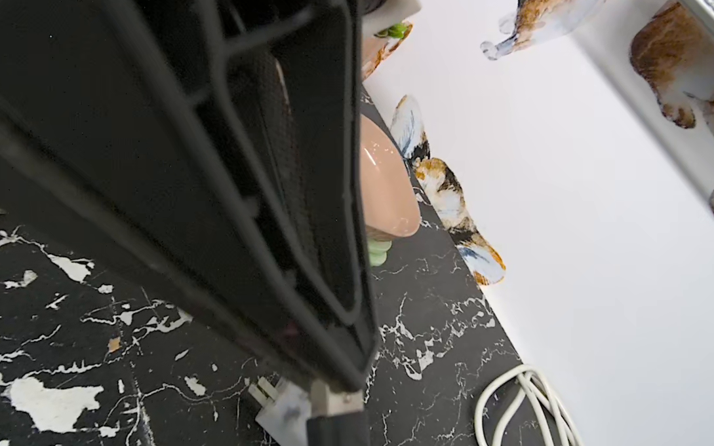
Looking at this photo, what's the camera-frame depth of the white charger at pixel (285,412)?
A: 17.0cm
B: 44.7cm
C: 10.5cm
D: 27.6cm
D
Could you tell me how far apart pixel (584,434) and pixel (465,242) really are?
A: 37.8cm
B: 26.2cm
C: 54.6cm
B
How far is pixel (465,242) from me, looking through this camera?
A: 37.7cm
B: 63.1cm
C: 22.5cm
B
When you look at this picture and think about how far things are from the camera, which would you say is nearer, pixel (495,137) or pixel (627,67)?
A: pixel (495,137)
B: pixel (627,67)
B
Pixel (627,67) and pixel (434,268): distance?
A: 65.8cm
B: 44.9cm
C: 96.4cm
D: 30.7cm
D
